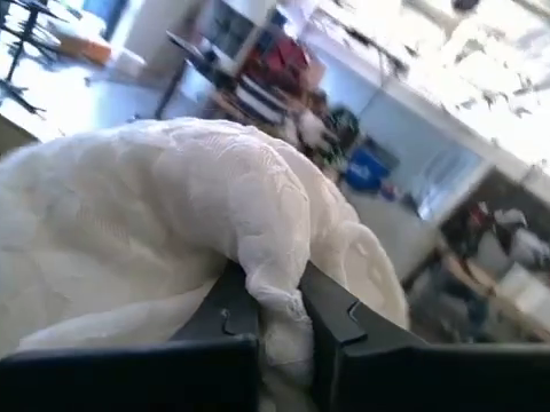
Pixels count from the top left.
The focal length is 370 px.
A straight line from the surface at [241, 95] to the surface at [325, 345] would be 3.40 meters long.
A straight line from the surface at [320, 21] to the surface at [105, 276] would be 4.27 meters long.
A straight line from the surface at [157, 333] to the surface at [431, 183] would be 4.44 meters long.
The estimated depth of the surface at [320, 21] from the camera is 3.87 meters.
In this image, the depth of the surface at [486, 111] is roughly 3.88 meters.
